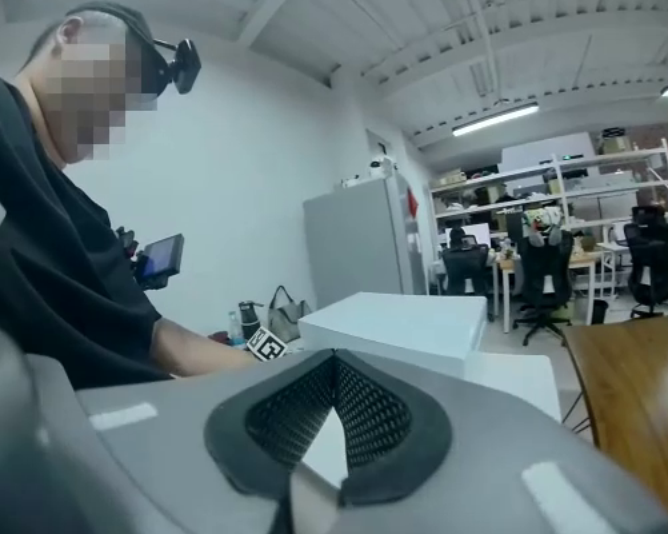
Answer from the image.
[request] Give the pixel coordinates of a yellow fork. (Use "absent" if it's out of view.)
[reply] absent
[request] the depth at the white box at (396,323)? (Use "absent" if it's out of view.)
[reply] The white box at (396,323) sits about 448 mm away.
